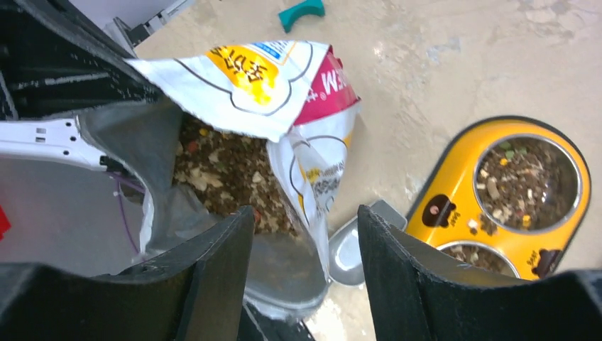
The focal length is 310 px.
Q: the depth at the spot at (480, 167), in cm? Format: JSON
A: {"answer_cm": 43.8}
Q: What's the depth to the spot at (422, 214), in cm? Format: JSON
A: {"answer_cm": 45.6}
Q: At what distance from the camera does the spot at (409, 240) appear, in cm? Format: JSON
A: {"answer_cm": 10.1}
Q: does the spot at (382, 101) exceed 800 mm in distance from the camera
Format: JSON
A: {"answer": false}
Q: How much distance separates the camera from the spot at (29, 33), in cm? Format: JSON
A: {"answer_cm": 15.2}
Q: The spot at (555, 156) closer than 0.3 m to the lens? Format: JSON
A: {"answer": false}
